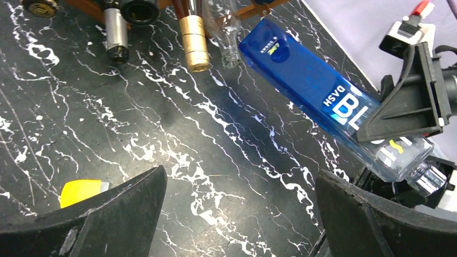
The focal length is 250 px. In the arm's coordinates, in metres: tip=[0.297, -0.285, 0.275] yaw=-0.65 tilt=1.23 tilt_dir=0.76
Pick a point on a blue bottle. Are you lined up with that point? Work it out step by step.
Blue bottle: at (324, 95)
Where the gripper would land if it went straight down: (167, 203)
Gap right in the image ≈ 0.152 m
Gap up in the image ≈ 0.123 m
Image right, in the arm's axes = (cos(yaw), sin(yaw)) = (cos(-0.65), sin(-0.65)) = (0.796, -0.605)
Image up, in the arm's axes = (-sin(yaw), cos(yaw)) = (0.605, 0.796)
Move = gap right * image right + gap up * image up = 0.152 * (0.796, -0.605) + 0.123 * (0.605, 0.796) = (0.195, 0.006) m
New position = tip + move = (0.297, -0.285) + (0.195, 0.006) = (0.492, -0.279) m
Distance to move = sqrt(0.195^2 + 0.006^2) = 0.195 m
Lined up (within 0.02 m)? 0.195 >= 0.02, so no
